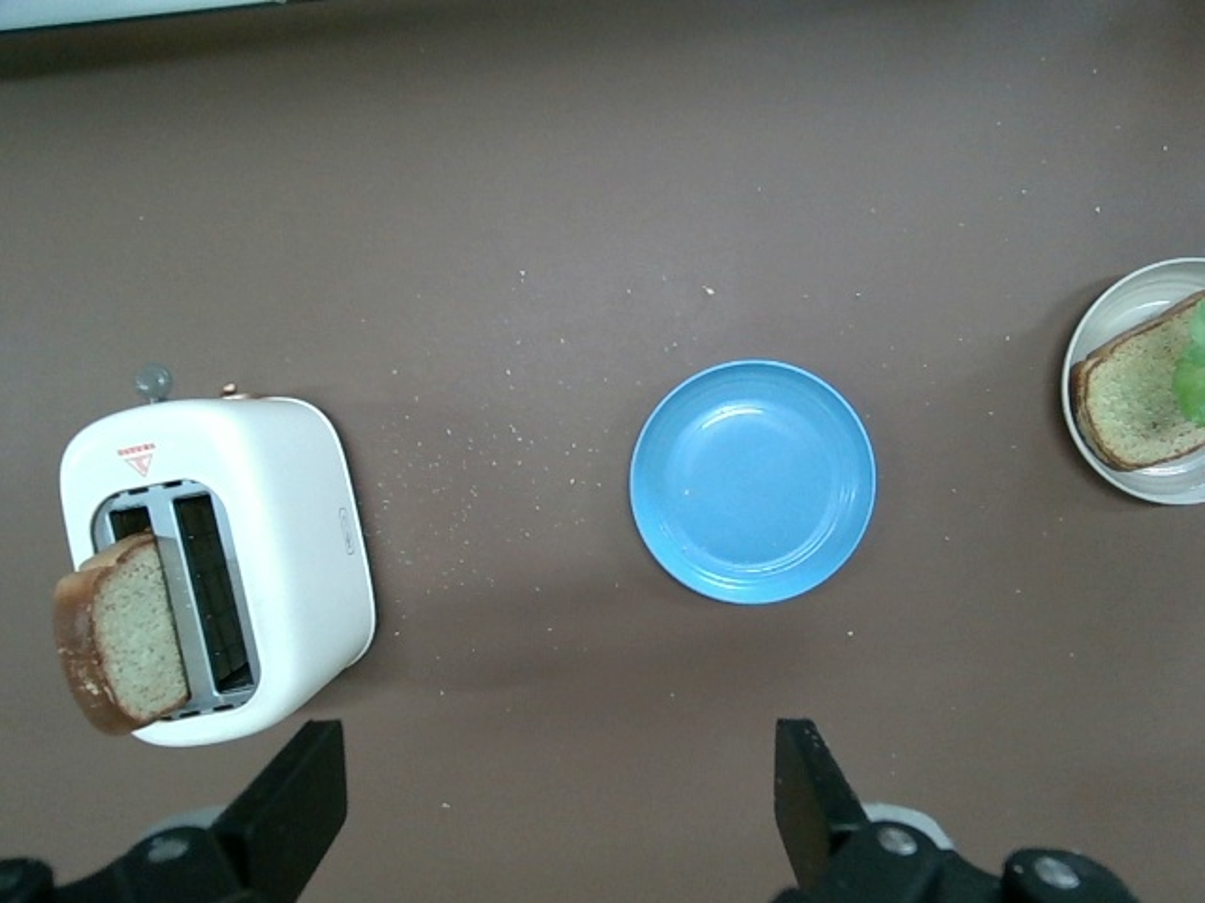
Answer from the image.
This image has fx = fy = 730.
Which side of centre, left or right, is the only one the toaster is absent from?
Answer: right
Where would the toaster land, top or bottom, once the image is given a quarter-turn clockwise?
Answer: top
